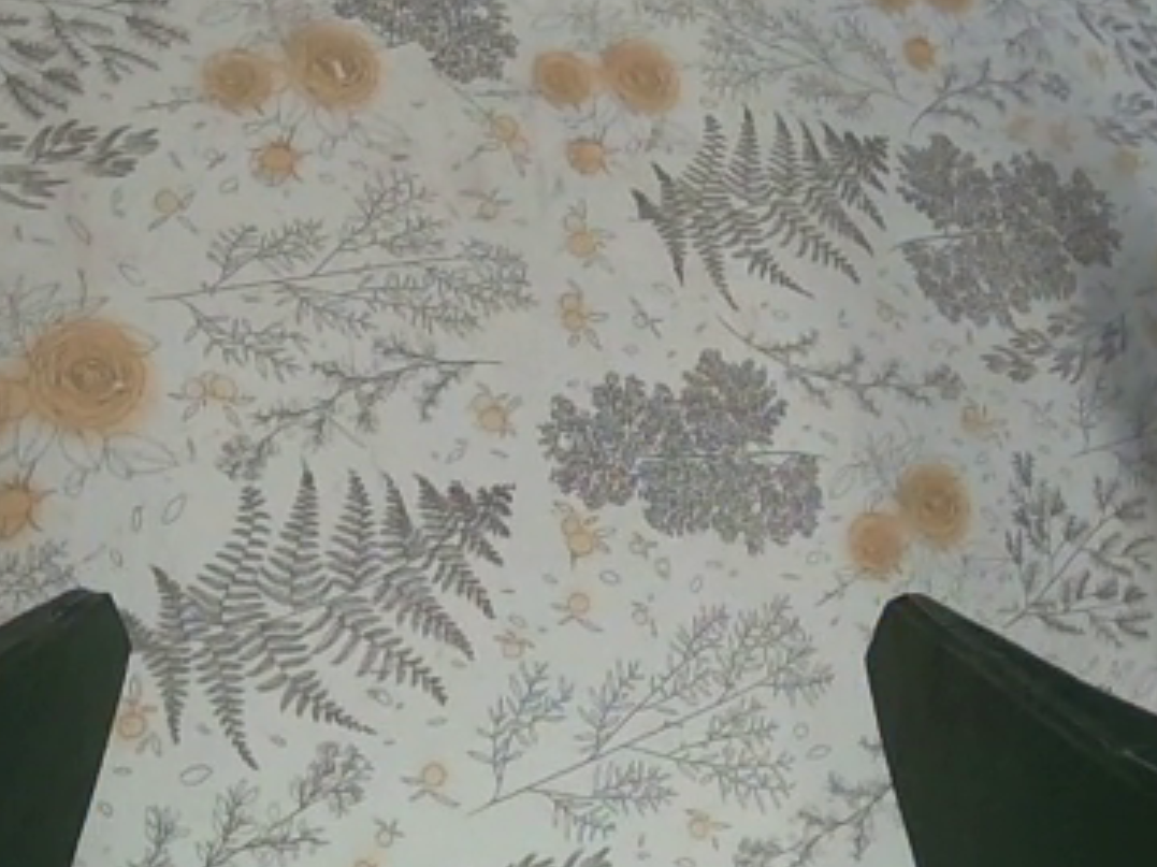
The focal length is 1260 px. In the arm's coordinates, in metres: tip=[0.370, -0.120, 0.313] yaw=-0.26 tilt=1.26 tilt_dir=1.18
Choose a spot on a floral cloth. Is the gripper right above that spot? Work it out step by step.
Floral cloth: pixel (497, 291)
Spot straight below the gripper: (163, 809)
Gap right in the image ≈ 0.114 m
Gap up in the image ≈ 0.209 m
Image right, in the arm's axes = (cos(yaw), sin(yaw)) = (cos(-0.26), sin(-0.26)) = (0.966, -0.257)
Image up, in the arm's axes = (-sin(yaw), cos(yaw)) = (0.257, 0.966)
Move = gap right * image right + gap up * image up = 0.114 * (0.966, -0.257) + 0.209 * (0.257, 0.966) = (0.164, 0.173) m
Goal = tip + move = (0.370, -0.120) + (0.164, 0.173) = (0.534, 0.053) m
Length of the move = sqrt(0.164^2 + 0.173^2) = 0.238 m
Lined up (within 0.02 m)? 0.238 >= 0.02, so no
